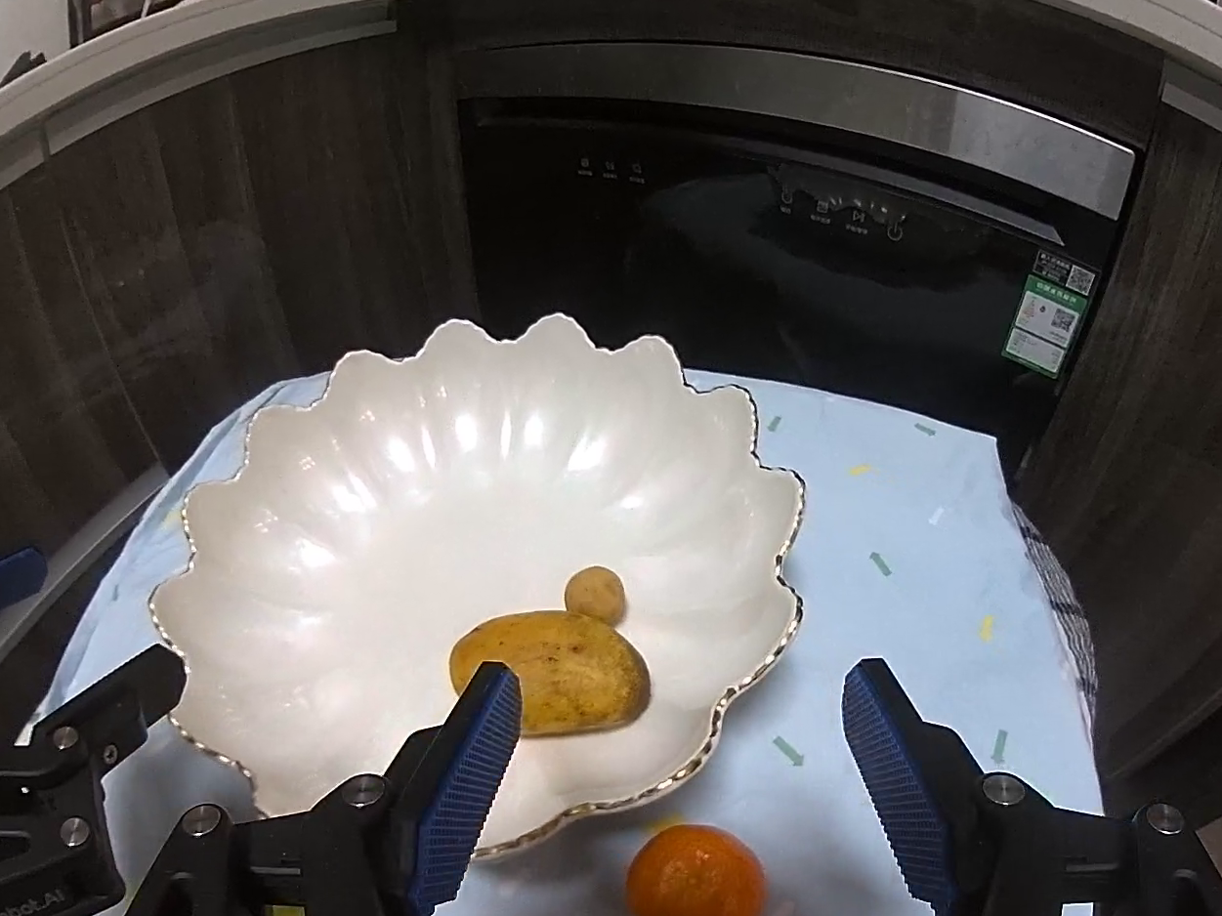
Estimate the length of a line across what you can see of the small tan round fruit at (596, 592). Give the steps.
True size ~ 2.6 cm
Opposite edges: (567, 584), (626, 602)
Size in pixels = sqrt((626 - 567)**2 + (602 - 584)**2) = 62 px
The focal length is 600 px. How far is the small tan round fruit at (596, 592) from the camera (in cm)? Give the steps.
Depth = focal length * true size / size in pixels = 600 * 2.6 / 62 = 25.2 cm
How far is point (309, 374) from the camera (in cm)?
52.6
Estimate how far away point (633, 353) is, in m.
0.31
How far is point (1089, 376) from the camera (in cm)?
34.0
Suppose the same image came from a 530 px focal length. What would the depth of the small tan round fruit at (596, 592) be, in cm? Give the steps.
Depth = focal length * true size / size in pixels = 530 * 2.6 / 62 = 22.2 cm
